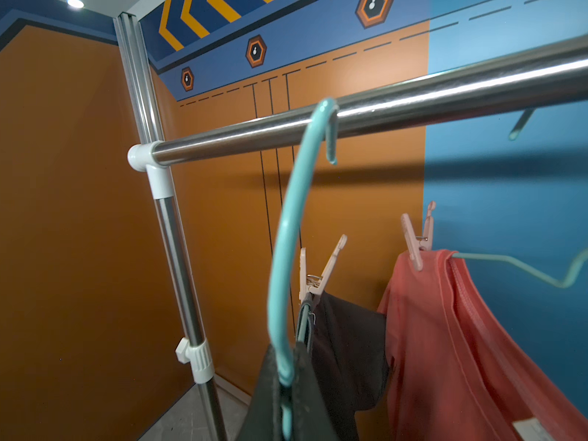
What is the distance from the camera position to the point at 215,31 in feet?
1.473

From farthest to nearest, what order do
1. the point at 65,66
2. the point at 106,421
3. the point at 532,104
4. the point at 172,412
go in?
the point at 172,412 > the point at 106,421 > the point at 65,66 > the point at 532,104

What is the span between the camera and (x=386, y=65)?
0.322 meters

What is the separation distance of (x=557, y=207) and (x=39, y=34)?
83.9 cm

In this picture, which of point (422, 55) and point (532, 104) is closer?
point (532, 104)

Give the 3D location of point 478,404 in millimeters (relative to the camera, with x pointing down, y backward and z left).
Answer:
(116, -173, -124)

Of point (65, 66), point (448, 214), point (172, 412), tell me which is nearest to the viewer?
point (448, 214)

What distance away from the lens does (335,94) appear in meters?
0.366

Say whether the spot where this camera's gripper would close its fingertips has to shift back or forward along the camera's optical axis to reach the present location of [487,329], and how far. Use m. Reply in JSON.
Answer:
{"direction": "forward", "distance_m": 0.072}

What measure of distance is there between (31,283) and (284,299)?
644 millimetres

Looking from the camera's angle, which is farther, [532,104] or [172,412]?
[172,412]

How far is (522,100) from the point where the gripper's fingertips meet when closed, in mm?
134

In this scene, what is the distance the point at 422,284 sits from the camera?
8.64 inches

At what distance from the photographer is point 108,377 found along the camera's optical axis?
23.14 inches

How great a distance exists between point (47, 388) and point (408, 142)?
2.596 feet

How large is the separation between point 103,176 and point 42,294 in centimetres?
24.8

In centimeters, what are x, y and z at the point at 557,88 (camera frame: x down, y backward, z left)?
(-4.6, -9.5, -9.9)

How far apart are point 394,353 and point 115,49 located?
2.502ft

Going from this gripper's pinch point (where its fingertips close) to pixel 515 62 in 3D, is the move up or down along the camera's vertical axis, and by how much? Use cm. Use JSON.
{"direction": "up", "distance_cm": 10.7}

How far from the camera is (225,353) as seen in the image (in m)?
0.742

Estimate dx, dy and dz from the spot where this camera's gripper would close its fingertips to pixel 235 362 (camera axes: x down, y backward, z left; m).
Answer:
(0.337, -0.627, 0.169)

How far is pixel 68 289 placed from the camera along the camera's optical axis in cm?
50.8

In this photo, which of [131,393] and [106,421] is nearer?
[106,421]

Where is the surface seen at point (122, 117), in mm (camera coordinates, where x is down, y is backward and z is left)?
(-226, -565, 403)

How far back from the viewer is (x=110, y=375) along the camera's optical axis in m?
0.592

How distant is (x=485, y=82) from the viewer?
4.13 inches

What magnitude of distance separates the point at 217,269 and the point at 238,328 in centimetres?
16.2
